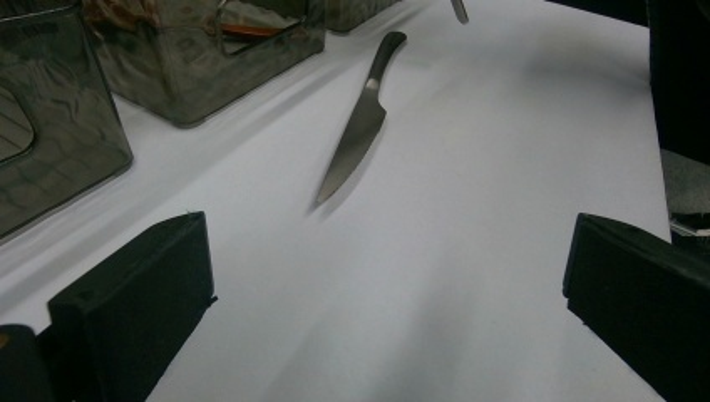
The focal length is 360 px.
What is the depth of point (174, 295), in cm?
7.0
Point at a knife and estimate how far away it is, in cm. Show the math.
Position in the image: (355, 124)
Edges: (351, 115), (380, 128)
Size in the image = √((380 - 351)² + (128 - 115)²) = 32 px
Physical size ≈ 2.0 cm
Distance = focal length · physical size / size in the image = 360 · 2.0 / 32 = 22.5 cm
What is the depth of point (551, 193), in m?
0.215
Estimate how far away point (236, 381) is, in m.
0.124
